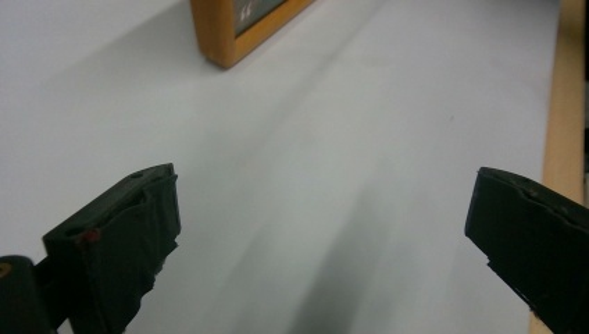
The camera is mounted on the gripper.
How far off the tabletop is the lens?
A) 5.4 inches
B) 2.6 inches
A
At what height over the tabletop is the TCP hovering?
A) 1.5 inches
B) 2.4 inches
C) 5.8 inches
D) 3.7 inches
A
